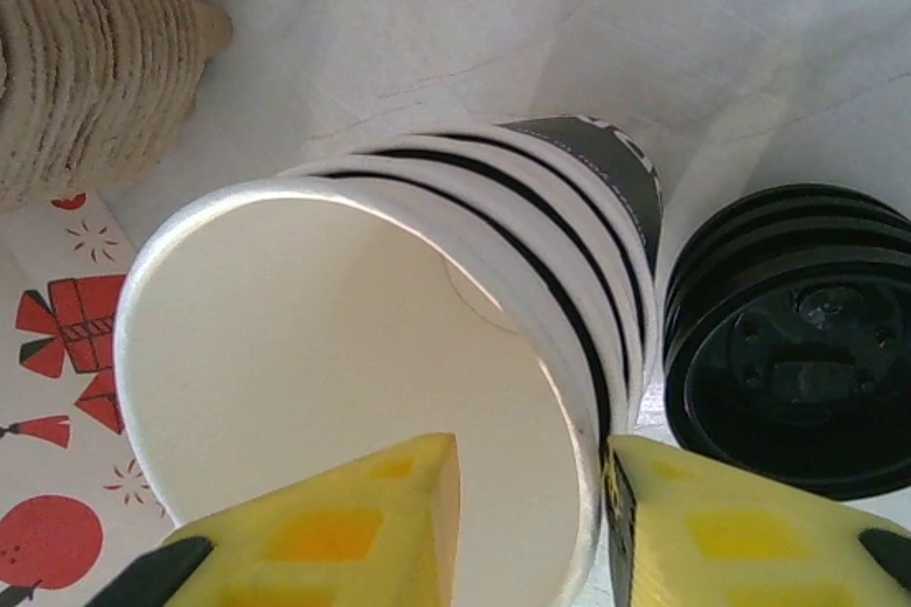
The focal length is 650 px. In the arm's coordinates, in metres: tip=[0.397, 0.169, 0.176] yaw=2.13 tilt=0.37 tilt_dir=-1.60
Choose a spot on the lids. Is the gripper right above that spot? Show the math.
Lids: at (834, 345)
Going straight down, the gripper lands at: (663, 211)
Offset right in the image ≈ 0.055 m
Offset up in the image ≈ -0.026 m
Image right, in the arm's axes = (cos(yaw), sin(yaw)) = (cos(2.13), sin(2.13)) = (-0.531, 0.848)
Image up, in the arm's axes = (-sin(yaw), cos(yaw)) = (-0.848, -0.531)
Move = offset right × image right + offset up × image up = 0.055 × (-0.531, 0.848) + (-0.026) × (-0.848, -0.531) = (-0.007, 0.060) m
Target = tip + move = (0.397, 0.169) + (-0.007, 0.060) = (0.390, 0.229) m
Distance to move = √((-0.007)² + 0.060²) = 0.060 m
Lined up (within 0.02 m)? 0.060 ≥ 0.02, so no
